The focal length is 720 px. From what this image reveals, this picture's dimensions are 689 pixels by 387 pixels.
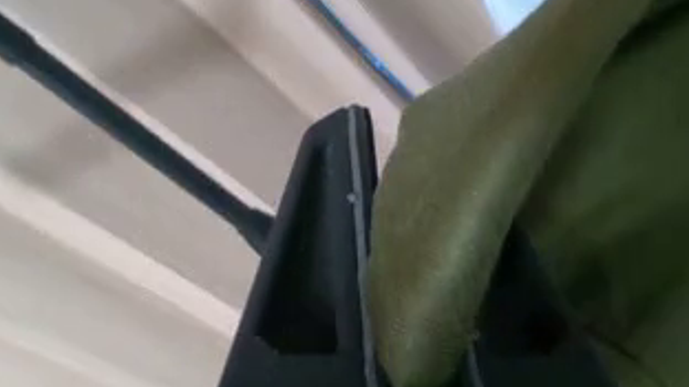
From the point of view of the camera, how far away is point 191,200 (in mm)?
925

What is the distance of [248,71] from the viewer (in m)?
0.822

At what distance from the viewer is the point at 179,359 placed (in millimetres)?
1130

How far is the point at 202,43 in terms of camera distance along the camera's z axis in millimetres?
777

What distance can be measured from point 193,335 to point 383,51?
604 millimetres

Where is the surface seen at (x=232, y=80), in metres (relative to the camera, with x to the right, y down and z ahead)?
(-0.129, -0.130, 0.811)

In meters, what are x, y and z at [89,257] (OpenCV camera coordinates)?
(-0.351, 0.085, 0.974)

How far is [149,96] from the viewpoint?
0.749 metres

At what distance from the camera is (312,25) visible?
0.714m

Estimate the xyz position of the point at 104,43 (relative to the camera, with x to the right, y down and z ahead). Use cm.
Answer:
(-24.2, -15.2, 70.8)

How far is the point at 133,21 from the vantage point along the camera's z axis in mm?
721

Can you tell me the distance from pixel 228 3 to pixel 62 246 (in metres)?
0.435

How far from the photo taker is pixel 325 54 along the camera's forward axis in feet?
2.460

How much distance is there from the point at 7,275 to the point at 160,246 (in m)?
0.212

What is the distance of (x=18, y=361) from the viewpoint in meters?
1.043

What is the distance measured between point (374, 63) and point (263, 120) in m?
0.165

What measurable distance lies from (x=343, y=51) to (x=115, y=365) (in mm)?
614
